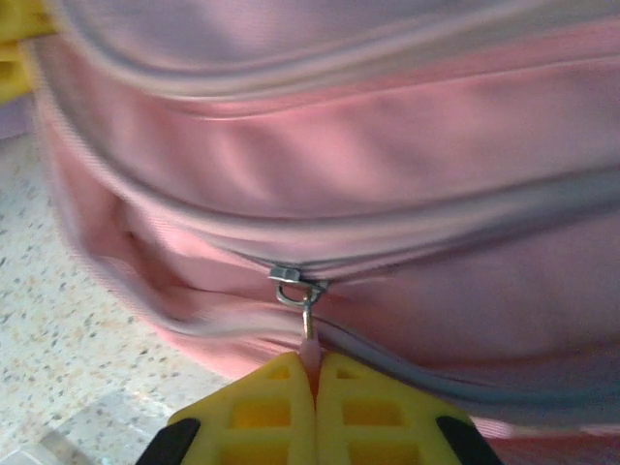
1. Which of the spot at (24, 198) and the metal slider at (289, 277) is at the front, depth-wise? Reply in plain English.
Out of the spot at (24, 198) and the metal slider at (289, 277), closest to the camera is the metal slider at (289, 277).
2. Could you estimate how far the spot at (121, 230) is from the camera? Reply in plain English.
The camera sees the spot at (121, 230) at a depth of 12.5 cm.
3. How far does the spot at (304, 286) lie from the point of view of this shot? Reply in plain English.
The distance from the camera to the spot at (304, 286) is 10.1 cm.
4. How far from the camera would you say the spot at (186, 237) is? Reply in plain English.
Seen from the camera, the spot at (186, 237) lies at a depth of 11.0 cm.
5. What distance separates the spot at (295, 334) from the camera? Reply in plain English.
The z-distance from the camera to the spot at (295, 334) is 10.4 cm.
